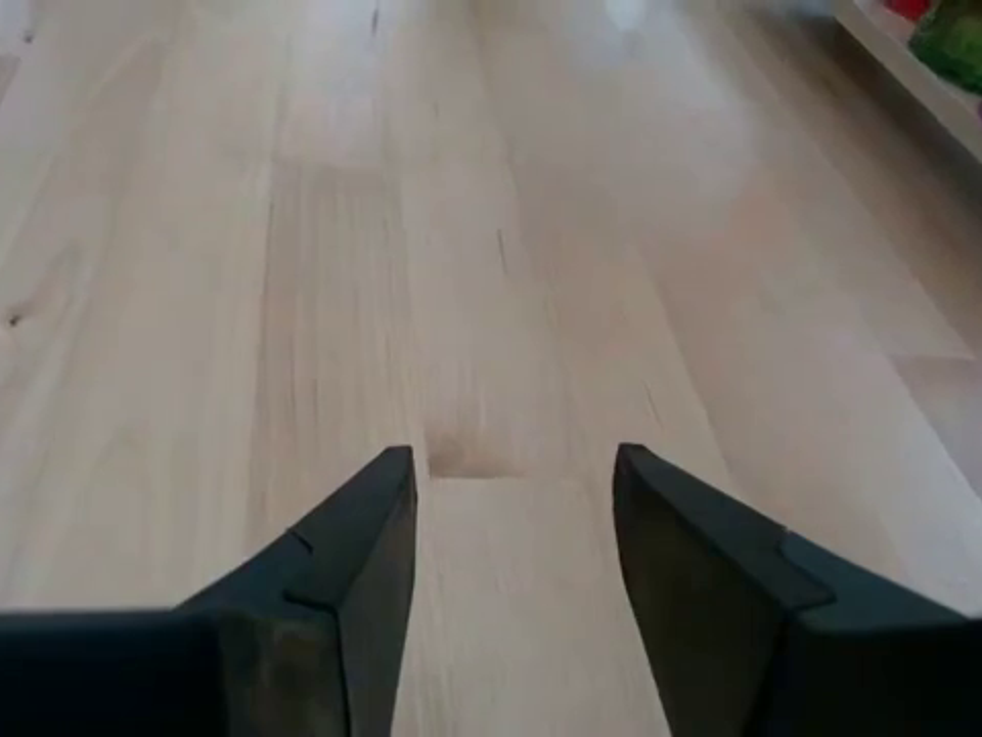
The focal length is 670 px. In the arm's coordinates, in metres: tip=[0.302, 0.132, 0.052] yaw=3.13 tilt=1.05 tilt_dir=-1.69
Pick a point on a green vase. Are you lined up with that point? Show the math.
Green vase: at (974, 33)
Spot straight below the gripper: (443, 615)
Error right in the picture ≈ 0.258 m
Error up in the picture ≈ 0.283 m
Picture right, in the arm's axes = (cos(yaw), sin(yaw)) = (cos(3.13), sin(3.13)) = (-1.000, 0.012)
Picture up, in the arm's axes = (-sin(yaw), cos(yaw)) = (-0.012, -1.000)
Move = error right × picture right + error up × picture up = 0.258 × (-1.000, 0.012) + 0.283 × (-0.012, -1.000) = (-0.261, -0.280) m
Target = tip + move = (0.302, 0.132) + (-0.261, -0.280) = (0.041, -0.148) m
Length of the move = √((-0.261)² + (-0.280)²) = 0.383 m
Lined up (within 0.02 m)? 0.383 ≥ 0.02, so no
